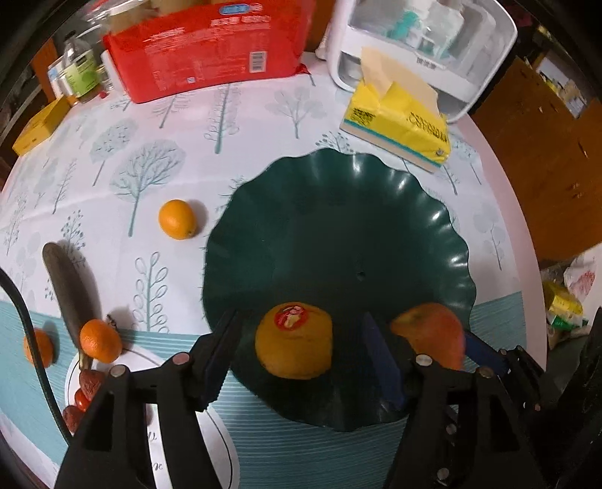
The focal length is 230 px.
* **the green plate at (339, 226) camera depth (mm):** 202
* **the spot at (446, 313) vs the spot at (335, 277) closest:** spot at (446, 313)
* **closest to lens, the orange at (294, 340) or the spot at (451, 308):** orange at (294, 340)
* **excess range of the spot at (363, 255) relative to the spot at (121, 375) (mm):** 137
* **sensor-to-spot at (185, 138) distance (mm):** 224
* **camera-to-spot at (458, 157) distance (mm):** 282
